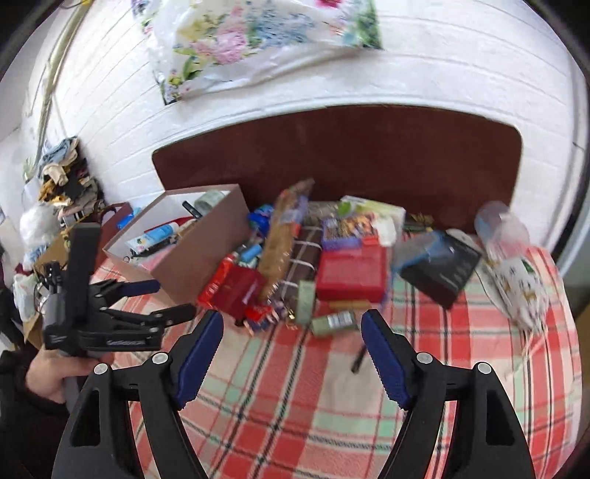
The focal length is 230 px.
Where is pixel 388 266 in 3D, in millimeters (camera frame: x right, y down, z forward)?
(135, 22, 305)

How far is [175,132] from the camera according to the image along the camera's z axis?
17.84 inches

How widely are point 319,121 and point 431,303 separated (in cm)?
34.0

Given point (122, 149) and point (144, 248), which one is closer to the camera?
point (144, 248)

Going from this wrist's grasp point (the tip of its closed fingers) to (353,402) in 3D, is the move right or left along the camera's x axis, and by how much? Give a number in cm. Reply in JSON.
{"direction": "right", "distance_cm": 7.1}

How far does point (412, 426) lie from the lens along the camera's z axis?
0.04m

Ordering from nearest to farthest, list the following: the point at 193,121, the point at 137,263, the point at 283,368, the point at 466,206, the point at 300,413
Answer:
the point at 300,413, the point at 283,368, the point at 466,206, the point at 137,263, the point at 193,121

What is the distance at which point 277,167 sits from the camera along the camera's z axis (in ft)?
1.39

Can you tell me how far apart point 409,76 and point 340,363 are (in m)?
0.45

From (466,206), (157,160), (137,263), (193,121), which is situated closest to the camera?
(466,206)

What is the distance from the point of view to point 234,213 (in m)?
0.46

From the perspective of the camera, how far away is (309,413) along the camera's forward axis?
0.22 metres

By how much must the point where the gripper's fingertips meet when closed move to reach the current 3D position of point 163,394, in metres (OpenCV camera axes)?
(-0.042, 0.009, -0.077)

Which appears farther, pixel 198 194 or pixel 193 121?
pixel 198 194

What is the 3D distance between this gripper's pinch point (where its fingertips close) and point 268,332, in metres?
0.22

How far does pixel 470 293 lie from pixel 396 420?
0.22m

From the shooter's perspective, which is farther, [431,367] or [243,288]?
[243,288]

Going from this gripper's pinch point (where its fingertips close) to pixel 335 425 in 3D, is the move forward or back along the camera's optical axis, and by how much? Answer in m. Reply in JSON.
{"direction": "forward", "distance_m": 0.076}

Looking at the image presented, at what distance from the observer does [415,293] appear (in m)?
0.30

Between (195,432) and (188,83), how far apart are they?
1.908ft

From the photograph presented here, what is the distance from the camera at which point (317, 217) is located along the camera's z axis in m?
0.42

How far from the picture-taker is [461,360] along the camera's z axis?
213mm

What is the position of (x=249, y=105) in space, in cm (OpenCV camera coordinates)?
(-8.6, -28.6, 37.2)

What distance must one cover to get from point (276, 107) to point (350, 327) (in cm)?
39.4

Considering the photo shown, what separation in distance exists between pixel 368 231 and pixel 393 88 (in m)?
0.25

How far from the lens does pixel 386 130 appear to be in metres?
0.31

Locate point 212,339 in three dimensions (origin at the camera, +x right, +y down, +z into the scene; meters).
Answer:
(-0.038, 0.041, 0.096)
